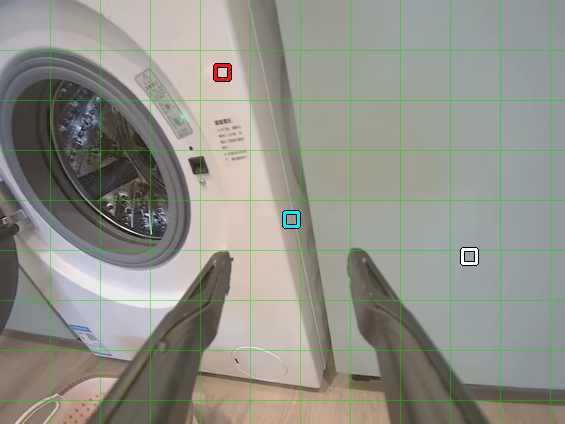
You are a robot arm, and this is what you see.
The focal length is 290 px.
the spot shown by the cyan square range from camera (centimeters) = 37.7
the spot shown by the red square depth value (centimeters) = 29.1
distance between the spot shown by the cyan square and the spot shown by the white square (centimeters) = 22.1
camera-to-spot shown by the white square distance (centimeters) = 33.9
